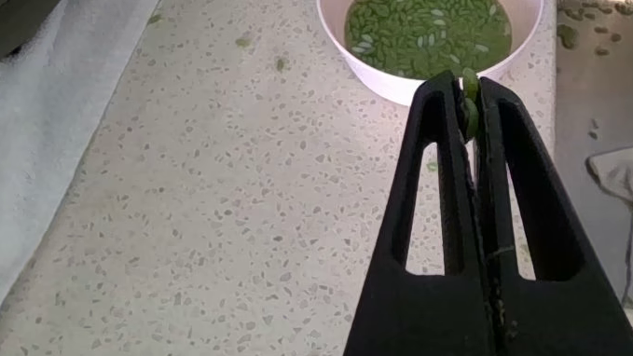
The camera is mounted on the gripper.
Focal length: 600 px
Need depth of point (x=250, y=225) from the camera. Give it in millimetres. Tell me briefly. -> The camera is 338 millimetres from point (x=250, y=225).
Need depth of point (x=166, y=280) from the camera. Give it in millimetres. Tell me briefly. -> The camera is 333 millimetres from point (x=166, y=280).
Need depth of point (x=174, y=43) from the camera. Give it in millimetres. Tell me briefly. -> The camera is 398 millimetres from point (x=174, y=43).
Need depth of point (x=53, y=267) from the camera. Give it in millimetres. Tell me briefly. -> The camera is 346 millimetres from point (x=53, y=267).
